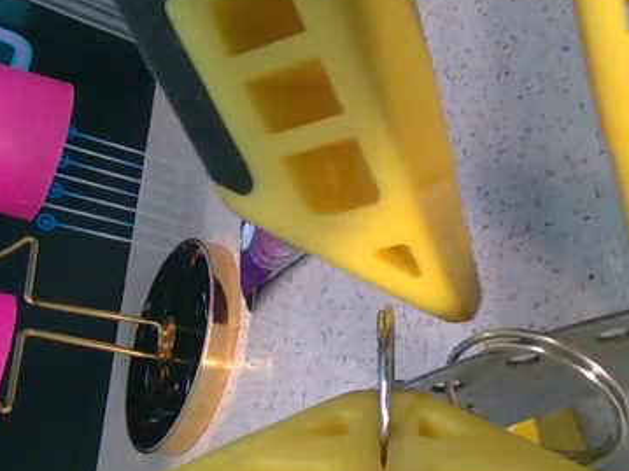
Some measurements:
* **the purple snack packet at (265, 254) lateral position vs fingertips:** 7 cm to the left
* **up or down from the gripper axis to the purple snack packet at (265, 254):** down
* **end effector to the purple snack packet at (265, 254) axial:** 27 cm
